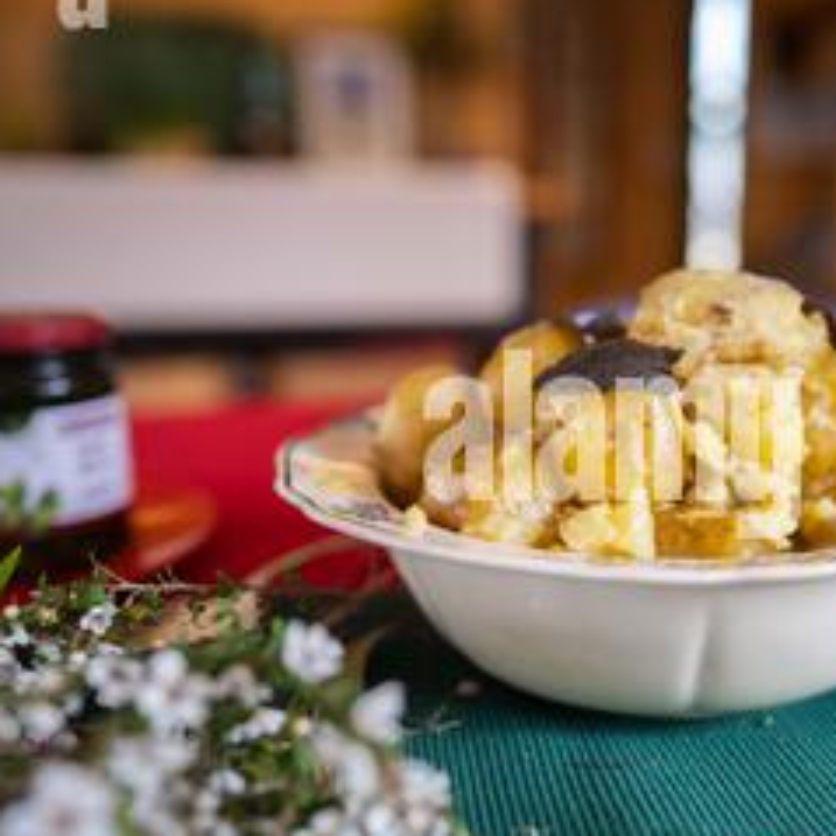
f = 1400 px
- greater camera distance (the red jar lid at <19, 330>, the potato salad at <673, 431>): The red jar lid.
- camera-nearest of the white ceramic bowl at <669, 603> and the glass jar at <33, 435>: The white ceramic bowl.
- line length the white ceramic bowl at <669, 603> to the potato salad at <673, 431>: 0.051 metres.
